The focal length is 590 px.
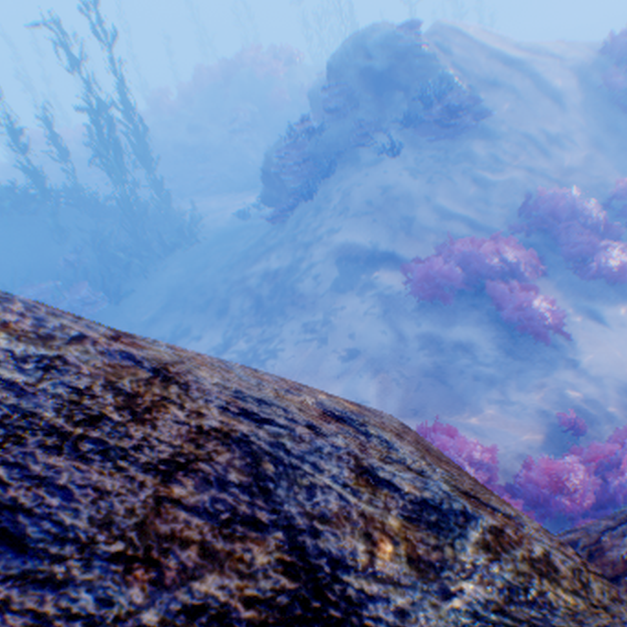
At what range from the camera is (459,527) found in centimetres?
150

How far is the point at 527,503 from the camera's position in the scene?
670cm

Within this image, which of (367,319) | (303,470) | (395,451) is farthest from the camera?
(367,319)

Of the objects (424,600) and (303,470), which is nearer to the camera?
(424,600)

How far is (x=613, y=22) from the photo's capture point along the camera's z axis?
5078 cm

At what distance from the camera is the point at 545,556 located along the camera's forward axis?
1.54 meters

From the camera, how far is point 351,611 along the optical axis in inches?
47.2

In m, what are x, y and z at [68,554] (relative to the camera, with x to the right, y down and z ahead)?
(-0.47, 0.47, 1.10)

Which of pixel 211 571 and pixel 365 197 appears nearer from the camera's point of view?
pixel 211 571

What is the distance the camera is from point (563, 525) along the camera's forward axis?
21.4 ft

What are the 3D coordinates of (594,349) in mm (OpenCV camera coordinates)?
(4801, 645, 9773)

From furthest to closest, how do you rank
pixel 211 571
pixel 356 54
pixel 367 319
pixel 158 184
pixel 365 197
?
1. pixel 158 184
2. pixel 356 54
3. pixel 365 197
4. pixel 367 319
5. pixel 211 571

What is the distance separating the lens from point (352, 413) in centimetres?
204

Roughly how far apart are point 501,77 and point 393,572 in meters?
16.0

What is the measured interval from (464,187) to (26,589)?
1338 centimetres

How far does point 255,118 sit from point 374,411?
25996mm

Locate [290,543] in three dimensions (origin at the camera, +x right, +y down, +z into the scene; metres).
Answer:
(-0.05, 0.54, 1.29)

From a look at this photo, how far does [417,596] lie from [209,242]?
18.4 meters

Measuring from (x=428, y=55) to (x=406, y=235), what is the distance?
5.02m

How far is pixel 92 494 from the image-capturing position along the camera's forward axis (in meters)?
1.22

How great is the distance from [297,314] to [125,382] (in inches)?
431

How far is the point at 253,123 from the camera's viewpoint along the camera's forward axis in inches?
1016

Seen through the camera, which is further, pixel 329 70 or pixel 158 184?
pixel 158 184
